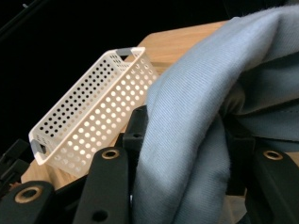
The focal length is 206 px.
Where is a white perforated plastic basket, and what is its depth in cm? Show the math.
Location: (94, 113)
Edge pixels: (47, 164), (146, 57)
Size in the image = √((146 - 47)² + (164 - 57)²) = 146 px
Physical size ≈ 26.9 cm
Distance from the camera = focal length · physical size / size in the image = 206 · 26.9 / 146 = 38.0 cm
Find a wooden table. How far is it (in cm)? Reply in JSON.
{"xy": [176, 42], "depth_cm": 55.2}
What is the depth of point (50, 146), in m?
0.477
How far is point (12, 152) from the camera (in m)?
0.413
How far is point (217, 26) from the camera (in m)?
0.482
